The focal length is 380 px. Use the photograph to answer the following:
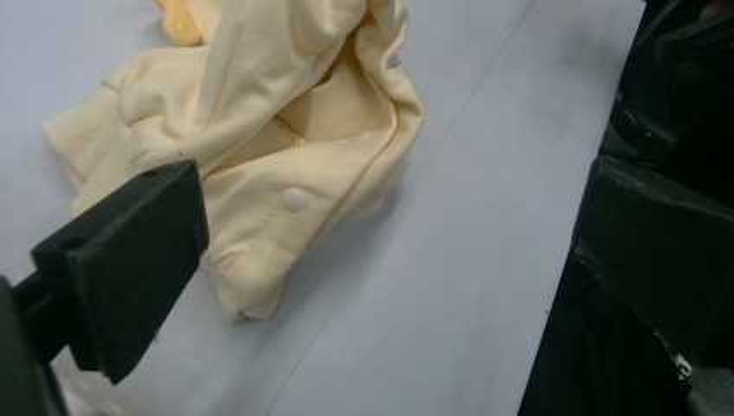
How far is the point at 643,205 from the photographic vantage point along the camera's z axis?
0.07 m

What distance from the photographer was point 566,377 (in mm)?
248

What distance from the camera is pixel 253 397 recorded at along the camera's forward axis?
6.44 inches

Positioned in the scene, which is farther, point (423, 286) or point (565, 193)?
point (565, 193)

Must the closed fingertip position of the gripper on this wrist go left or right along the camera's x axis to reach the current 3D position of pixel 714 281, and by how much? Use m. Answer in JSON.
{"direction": "right", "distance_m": 0.051}

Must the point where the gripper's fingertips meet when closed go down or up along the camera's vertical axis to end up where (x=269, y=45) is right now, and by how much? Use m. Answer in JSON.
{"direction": "up", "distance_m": 0.054}

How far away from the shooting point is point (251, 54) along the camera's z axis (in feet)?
0.45

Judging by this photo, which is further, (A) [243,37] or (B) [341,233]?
(B) [341,233]

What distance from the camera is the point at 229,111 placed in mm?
142

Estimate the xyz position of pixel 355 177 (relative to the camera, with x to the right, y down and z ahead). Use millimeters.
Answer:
(-4, -12, 144)

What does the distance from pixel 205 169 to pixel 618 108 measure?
2.812 feet

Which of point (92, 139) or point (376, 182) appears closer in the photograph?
point (376, 182)

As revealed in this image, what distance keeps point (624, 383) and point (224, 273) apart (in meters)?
0.26

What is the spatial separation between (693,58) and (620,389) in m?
0.22

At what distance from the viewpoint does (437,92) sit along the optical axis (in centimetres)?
27.4

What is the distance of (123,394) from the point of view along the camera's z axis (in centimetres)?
15.2

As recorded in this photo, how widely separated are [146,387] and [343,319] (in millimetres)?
88

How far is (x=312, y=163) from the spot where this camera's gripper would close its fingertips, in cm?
4.7

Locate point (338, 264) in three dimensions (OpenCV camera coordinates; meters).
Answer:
(-0.015, 0.030, 0.199)

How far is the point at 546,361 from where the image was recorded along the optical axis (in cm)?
24.8

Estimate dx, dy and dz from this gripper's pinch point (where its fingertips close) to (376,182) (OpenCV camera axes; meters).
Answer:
(-0.001, -0.005, 0.041)

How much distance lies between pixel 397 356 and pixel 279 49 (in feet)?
0.49

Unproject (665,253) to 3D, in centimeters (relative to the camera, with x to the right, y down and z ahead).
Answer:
(5.4, 0.8, 6.7)

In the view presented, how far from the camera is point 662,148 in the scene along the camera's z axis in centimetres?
73.3

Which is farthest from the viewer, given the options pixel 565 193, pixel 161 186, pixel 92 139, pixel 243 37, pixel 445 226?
pixel 565 193

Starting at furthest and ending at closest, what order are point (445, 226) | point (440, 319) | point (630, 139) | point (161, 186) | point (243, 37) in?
point (630, 139) → point (445, 226) → point (440, 319) → point (243, 37) → point (161, 186)

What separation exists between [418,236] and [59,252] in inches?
7.18
